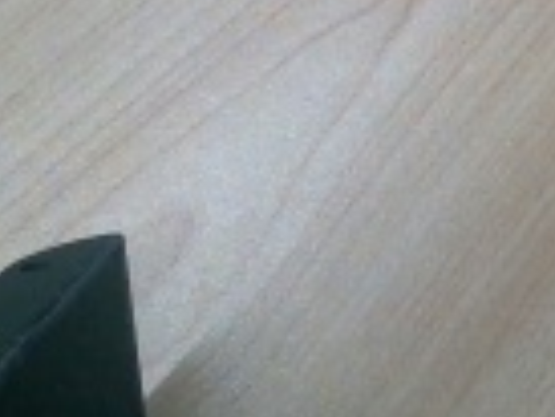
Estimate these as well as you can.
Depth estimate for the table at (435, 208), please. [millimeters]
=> 115 millimeters.
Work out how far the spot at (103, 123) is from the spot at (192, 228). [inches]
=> 0.9 inches.
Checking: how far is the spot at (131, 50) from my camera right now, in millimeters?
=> 135 millimeters.
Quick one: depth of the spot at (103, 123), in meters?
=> 0.129 meters.
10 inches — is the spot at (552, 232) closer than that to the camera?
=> Yes.
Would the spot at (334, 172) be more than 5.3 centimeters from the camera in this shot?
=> Yes.
